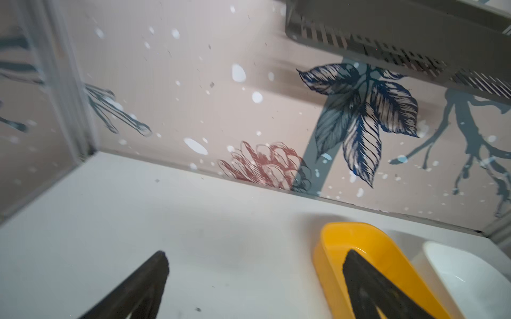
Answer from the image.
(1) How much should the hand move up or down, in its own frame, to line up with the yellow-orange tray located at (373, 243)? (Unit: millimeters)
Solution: 221 mm down
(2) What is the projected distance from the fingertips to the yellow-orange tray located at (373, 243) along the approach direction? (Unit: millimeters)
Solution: approximately 185 mm
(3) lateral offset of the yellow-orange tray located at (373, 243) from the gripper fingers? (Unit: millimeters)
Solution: 240 mm to the right
